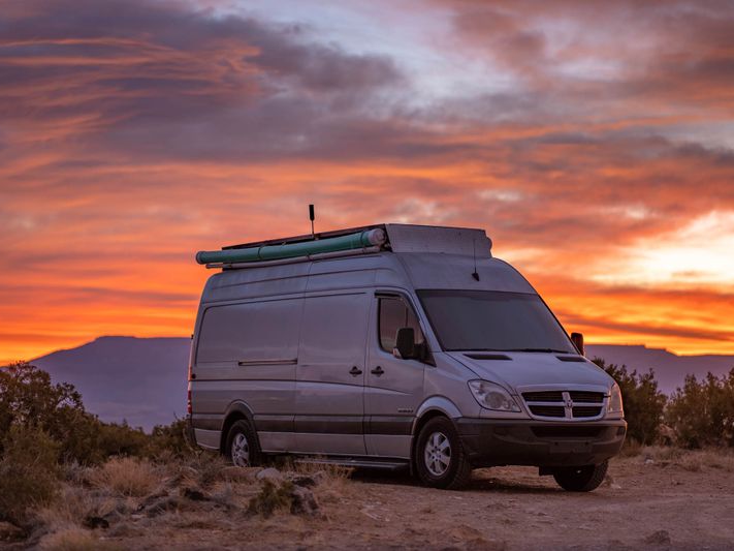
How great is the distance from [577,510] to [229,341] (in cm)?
722

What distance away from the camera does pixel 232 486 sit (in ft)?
43.6

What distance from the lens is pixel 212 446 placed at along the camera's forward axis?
1901cm

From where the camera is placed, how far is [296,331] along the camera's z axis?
57.1 feet

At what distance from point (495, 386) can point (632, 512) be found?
215 cm

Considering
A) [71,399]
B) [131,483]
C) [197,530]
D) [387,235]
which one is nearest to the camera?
[197,530]

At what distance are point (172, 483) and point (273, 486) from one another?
1515 mm

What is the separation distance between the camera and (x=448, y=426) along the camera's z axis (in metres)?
14.6

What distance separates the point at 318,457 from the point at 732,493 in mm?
5352

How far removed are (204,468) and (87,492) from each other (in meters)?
1.59

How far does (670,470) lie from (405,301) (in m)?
5.95

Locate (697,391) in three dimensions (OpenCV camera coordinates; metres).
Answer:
(6.17, 2.16, 23.42)

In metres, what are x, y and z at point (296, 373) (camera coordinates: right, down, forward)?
(-0.96, 1.35, 17.28)

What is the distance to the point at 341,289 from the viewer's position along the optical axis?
16.7 meters

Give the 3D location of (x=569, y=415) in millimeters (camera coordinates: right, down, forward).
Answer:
(2364, 1628, 14672)

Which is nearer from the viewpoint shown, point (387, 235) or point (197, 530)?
point (197, 530)

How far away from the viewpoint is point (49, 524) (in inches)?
435

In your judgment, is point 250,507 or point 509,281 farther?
point 509,281

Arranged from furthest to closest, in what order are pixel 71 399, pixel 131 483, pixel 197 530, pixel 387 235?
pixel 71 399 > pixel 387 235 > pixel 131 483 > pixel 197 530

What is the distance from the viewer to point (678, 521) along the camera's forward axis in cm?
1253

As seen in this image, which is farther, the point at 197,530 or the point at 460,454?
the point at 460,454

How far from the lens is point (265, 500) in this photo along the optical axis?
11620 millimetres

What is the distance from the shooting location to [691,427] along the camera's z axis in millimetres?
22987
